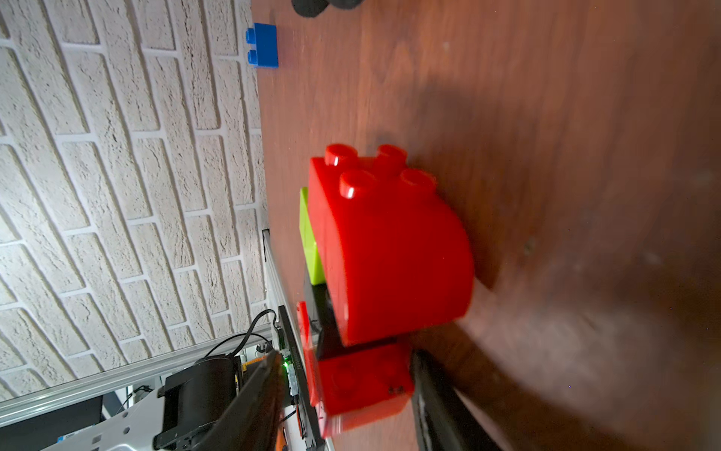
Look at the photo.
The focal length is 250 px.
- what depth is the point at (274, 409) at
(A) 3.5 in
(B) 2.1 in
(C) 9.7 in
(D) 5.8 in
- (A) 3.5 in
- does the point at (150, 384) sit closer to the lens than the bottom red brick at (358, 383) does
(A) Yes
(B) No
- (B) No
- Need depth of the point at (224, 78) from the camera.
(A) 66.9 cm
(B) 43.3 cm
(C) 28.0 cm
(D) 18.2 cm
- (B) 43.3 cm
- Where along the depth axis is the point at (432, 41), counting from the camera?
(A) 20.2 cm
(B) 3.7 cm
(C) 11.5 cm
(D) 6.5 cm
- (D) 6.5 cm
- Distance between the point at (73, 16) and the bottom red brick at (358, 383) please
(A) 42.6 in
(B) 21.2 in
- (B) 21.2 in
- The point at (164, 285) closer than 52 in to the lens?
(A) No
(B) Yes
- (B) Yes
